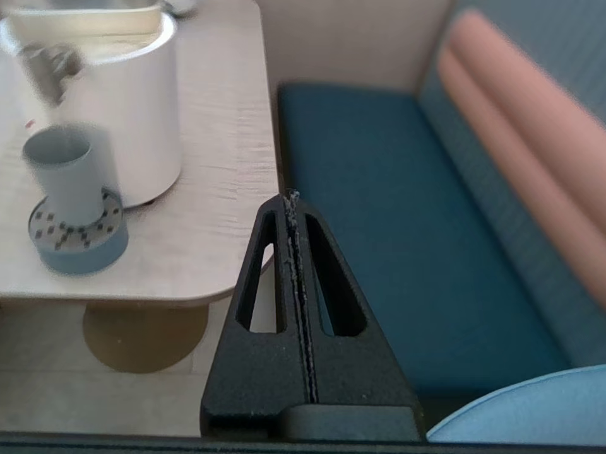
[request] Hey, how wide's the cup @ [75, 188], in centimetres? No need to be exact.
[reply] 7 centimetres.
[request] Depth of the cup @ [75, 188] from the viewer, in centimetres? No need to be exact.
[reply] 47 centimetres.
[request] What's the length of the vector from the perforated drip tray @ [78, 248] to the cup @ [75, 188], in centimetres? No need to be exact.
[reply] 8 centimetres.
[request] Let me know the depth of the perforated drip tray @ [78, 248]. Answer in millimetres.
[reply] 505 millimetres.
